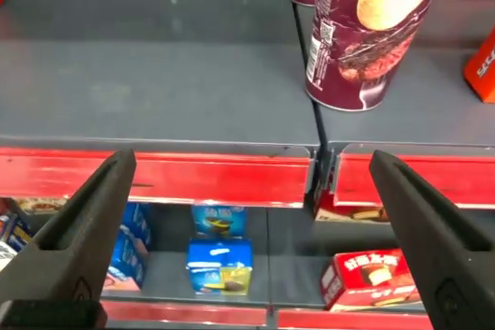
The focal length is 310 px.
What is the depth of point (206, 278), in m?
0.50
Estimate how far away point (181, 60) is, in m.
0.30
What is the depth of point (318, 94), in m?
0.24
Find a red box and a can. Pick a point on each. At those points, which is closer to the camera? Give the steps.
Red box: at (368, 281), depth ≈ 46.4 cm
Can: at (363, 32), depth ≈ 19.7 cm
Depths: 19.7 < 46.4
Answer: can
